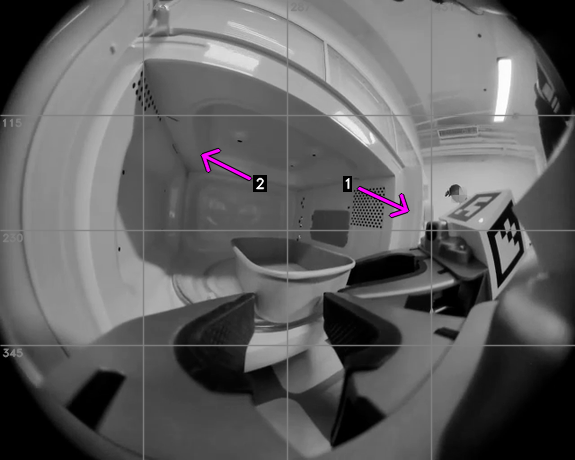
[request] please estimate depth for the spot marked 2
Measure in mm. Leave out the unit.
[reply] 185
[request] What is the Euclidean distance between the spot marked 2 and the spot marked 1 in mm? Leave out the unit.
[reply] 351
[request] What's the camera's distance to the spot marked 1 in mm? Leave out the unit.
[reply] 187
